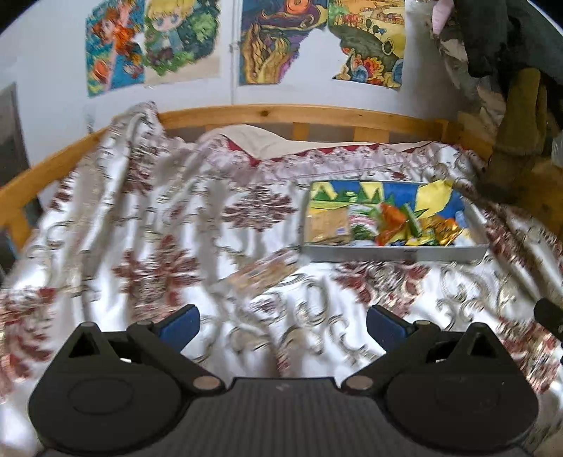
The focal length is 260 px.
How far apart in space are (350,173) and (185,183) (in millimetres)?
425

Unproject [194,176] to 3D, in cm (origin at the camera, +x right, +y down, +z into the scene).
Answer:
(-21.4, -16.3, 58.1)

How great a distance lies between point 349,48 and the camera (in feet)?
2.06

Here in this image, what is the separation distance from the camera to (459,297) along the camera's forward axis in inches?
14.03

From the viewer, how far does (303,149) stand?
69.5cm

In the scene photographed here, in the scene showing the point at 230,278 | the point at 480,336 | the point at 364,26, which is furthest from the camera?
the point at 364,26

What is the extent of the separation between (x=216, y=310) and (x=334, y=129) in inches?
25.39

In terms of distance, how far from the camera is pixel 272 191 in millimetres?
629

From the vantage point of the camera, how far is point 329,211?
0.52 metres

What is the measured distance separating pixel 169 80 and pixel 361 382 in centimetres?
90.3

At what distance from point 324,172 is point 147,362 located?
668mm

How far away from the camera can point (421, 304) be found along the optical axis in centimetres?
36.0

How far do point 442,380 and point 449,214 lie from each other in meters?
0.57

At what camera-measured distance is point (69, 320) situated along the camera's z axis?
0.21 meters

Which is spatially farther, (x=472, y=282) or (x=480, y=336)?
(x=472, y=282)

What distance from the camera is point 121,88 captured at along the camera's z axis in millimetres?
637

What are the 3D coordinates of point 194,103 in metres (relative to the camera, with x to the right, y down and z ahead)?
(-0.286, -0.451, 0.711)

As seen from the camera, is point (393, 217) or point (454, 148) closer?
point (393, 217)

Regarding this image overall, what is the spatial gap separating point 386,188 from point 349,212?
150mm

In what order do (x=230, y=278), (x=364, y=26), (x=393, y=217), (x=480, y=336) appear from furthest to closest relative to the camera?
(x=364, y=26) > (x=393, y=217) > (x=230, y=278) > (x=480, y=336)

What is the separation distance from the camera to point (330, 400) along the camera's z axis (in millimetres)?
52

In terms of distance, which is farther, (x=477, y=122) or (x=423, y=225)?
(x=477, y=122)

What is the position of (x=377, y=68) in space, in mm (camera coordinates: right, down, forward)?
(299, -568, 663)
